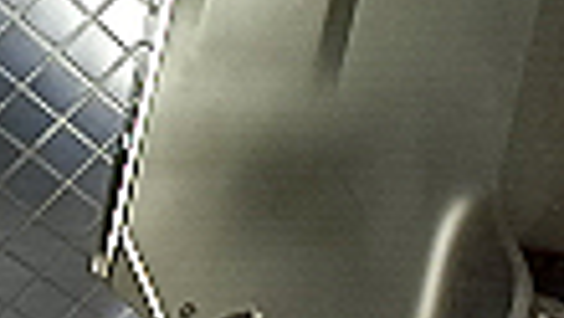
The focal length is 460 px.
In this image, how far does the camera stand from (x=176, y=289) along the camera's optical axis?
0.253 meters

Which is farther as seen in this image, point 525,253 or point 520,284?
point 525,253

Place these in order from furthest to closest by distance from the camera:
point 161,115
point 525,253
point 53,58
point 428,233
point 53,58, point 525,253, point 428,233, point 161,115

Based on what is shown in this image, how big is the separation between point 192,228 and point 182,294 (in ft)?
0.122

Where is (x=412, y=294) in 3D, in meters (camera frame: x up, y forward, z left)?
(-0.085, 0.282, -0.082)

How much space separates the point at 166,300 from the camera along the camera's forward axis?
0.829 feet

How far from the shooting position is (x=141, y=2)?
504mm

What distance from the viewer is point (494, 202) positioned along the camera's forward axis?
28.4cm

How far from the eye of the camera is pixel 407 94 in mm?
276

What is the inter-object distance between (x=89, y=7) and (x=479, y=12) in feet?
1.303

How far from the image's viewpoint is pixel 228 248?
0.258 meters

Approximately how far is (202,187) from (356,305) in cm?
11.7

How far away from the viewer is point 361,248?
0.275m

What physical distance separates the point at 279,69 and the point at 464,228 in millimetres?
149

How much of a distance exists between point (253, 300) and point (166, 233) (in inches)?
2.47

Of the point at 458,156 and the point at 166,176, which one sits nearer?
the point at 166,176

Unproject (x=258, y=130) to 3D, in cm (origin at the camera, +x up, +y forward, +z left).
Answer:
(1.6, 25.7, 1.3)

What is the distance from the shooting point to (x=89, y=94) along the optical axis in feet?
1.687

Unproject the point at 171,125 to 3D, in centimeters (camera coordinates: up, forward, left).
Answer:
(1.8, 24.6, 5.8)

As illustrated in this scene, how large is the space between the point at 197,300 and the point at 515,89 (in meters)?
0.237

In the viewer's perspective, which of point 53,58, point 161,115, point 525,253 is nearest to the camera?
point 161,115

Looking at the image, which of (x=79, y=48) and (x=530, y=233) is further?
(x=79, y=48)

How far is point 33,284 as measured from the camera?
54.7 centimetres
